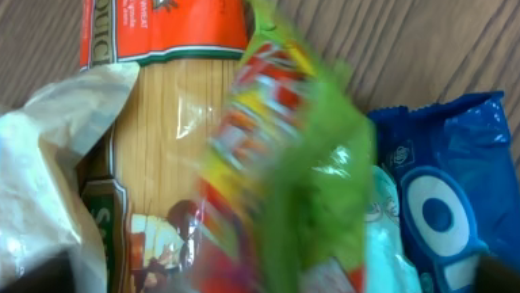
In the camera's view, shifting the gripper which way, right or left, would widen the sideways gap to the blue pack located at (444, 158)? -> left
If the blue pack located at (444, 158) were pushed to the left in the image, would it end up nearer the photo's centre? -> yes
